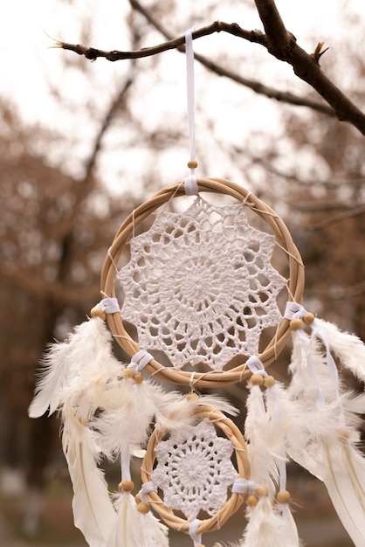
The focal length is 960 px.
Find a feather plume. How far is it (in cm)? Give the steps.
Pixel: (74, 366)
Edges: (30, 416), (107, 329)
Size in pixels = √((107 - 30)² + (416 - 329)²) = 116 px
Real size ≈ 11.2 cm
Depth = focal length · real size / size in pixels = 960 · 11.2 / 116 = 92.7 cm
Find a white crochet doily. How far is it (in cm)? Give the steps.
Pixel: (202, 286)
Edges: (175, 368), (226, 207)
Size in pixels = √((226 - 175)² + (368 - 207)²) = 169 px
Real size ≈ 16.3 cm
Depth = focal length · real size / size in pixels = 960 · 16.3 / 169 = 92.6 cm
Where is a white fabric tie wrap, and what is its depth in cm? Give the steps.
Pixel: (191, 123)
Edges: (189, 31), (191, 195)
Size in pixels = √((191 - 189)² + (195 - 31)²) = 164 px
Real size ≈ 15.5 cm
Depth = focal length · real size / size in pixels = 960 · 15.5 / 164 = 90.7 cm
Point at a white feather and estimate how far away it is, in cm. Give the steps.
Pixel: (259, 439)
Edges: (253, 385), (269, 489)
Size in pixels = √((269 - 253)² + (489 - 385)²) = 105 px
Real size ≈ 9.6 cm
Depth = focal length · real size / size in pixels = 960 · 9.6 / 105 = 87.8 cm
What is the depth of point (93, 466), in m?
0.922
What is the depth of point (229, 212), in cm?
91.3
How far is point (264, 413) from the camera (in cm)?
87.4
